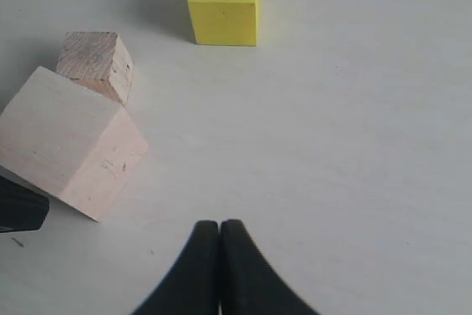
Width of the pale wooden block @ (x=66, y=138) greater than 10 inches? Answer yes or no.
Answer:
no
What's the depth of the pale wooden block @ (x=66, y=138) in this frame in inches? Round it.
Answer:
12 inches
